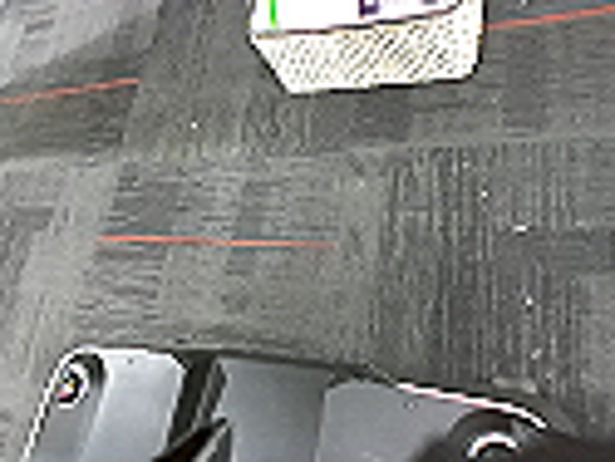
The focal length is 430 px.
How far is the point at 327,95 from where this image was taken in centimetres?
92.3

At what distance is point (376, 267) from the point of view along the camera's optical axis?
0.770 meters

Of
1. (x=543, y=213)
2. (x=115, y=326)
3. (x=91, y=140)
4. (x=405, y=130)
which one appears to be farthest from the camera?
(x=91, y=140)

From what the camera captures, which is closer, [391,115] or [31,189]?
[391,115]

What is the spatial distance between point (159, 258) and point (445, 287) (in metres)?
0.615

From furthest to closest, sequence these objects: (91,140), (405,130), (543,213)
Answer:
(91,140)
(405,130)
(543,213)

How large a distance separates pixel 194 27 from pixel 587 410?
3.920 ft

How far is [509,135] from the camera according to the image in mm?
751

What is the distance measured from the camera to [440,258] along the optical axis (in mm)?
732

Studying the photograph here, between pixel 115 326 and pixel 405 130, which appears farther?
pixel 115 326

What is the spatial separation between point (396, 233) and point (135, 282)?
1.949ft

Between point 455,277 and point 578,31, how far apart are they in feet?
1.605

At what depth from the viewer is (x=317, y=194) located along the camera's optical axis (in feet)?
2.822

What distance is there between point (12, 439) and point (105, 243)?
489 millimetres

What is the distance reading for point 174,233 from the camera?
3.176ft

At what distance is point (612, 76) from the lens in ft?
2.341

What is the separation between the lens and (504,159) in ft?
2.431

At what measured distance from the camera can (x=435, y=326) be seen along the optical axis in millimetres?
703

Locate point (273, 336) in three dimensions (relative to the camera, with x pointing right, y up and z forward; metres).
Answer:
(-0.065, -0.199, 0.805)

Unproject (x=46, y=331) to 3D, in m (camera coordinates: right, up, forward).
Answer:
(-0.628, -0.243, 1.022)

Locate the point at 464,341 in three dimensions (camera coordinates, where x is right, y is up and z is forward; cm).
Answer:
(24.9, -17.5, 68.0)

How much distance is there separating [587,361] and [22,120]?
156.5 cm
